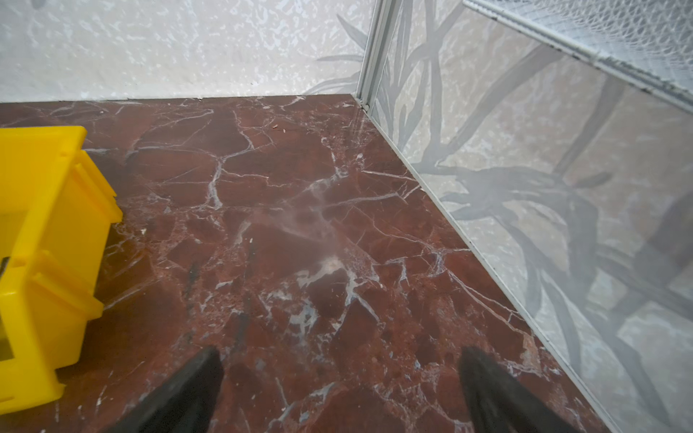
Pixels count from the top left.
If I want the fingers aimed exactly at the yellow bin at (59, 209), how do I shift them without going forward (centimetres)? Answer: left by 19.1 / up by 1.9
From the fingertips, how far forward (along the gripper axis) is the yellow bin at (59, 209) (centimetres)? Leave out the unit. Answer: 8.4
